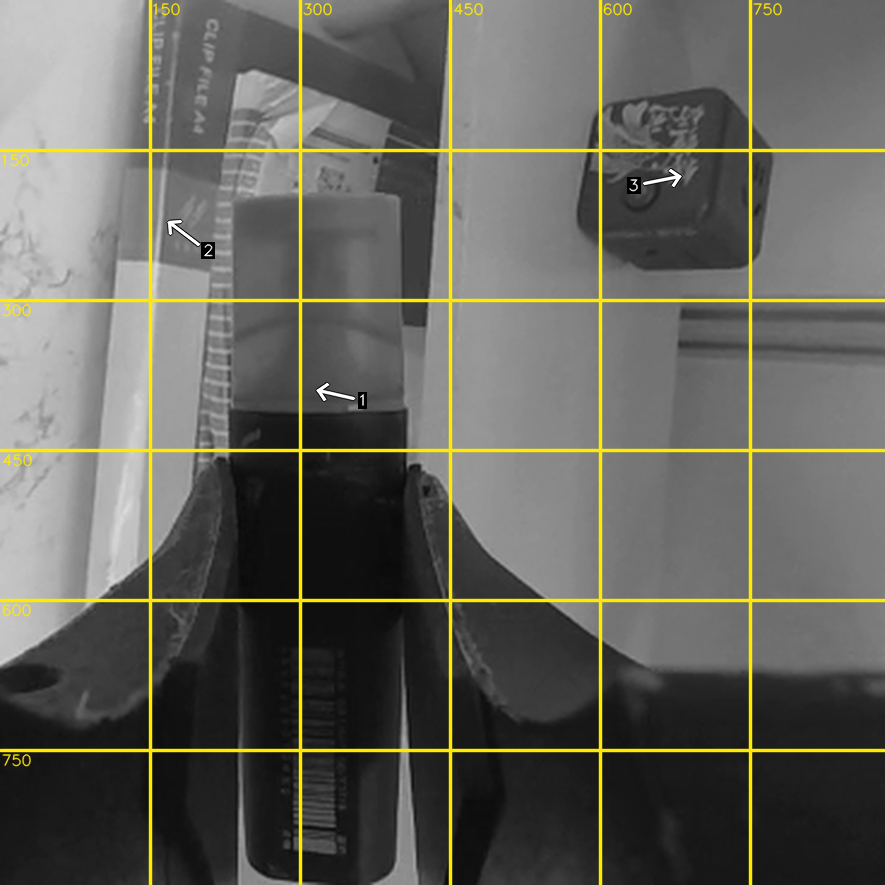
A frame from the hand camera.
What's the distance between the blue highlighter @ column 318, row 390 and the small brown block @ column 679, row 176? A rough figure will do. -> 274 millimeters
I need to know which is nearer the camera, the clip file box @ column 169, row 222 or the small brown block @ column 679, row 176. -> the small brown block
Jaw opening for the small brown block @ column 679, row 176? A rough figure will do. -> 74 millimeters
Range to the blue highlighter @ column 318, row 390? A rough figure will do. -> 131 millimeters
